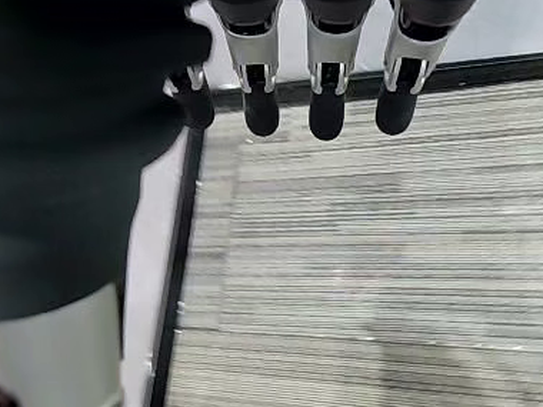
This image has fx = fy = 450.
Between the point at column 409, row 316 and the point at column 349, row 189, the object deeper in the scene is the point at column 349, row 189.
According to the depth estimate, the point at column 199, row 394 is 662 mm from the camera.
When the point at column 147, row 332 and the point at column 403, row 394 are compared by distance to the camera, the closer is the point at column 403, row 394.
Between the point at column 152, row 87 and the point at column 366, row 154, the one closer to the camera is the point at column 152, row 87.
